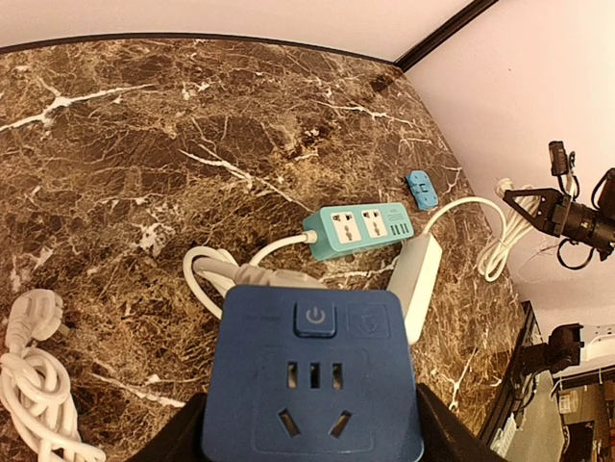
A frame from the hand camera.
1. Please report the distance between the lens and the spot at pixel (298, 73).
45.9 cm
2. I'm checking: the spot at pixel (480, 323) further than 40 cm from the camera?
yep
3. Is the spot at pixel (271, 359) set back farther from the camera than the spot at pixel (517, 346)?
nope
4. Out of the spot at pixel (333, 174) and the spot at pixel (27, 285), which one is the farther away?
the spot at pixel (333, 174)
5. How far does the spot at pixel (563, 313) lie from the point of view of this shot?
66.5 cm
